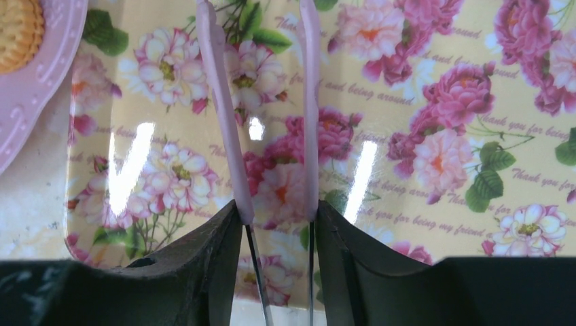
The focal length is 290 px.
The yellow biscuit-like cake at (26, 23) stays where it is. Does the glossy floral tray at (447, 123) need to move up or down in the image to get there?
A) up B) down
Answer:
A) up
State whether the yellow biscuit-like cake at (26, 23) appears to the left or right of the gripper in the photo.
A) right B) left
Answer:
B) left
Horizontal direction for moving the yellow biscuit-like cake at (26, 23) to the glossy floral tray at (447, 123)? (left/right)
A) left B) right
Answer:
B) right
